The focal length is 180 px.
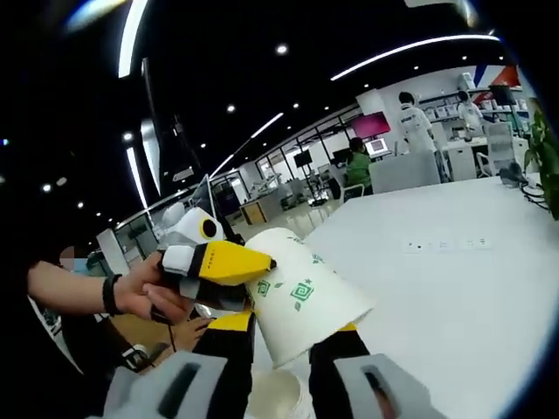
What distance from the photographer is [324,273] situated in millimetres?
101

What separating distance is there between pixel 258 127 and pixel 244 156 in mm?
1553

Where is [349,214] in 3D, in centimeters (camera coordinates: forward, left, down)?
(89.3, -35.5, -4.6)

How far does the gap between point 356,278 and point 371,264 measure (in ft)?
0.210

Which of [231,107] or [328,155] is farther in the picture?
[328,155]

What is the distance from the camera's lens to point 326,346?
0.231 feet

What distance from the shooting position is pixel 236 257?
111mm

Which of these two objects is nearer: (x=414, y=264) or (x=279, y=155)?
(x=414, y=264)

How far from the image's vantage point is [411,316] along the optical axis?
236 millimetres

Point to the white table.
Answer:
[454, 288]

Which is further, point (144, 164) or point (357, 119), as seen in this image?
point (144, 164)

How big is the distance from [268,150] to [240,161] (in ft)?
3.219

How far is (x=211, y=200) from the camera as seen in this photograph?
514 millimetres

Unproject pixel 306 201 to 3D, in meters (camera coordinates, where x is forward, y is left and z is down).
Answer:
(5.302, -0.747, -0.644)

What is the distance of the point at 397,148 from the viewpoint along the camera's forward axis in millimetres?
3040

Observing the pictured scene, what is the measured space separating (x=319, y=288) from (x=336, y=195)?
3.856 metres

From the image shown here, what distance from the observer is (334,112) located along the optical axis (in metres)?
4.151

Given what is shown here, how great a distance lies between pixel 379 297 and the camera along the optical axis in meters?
0.326
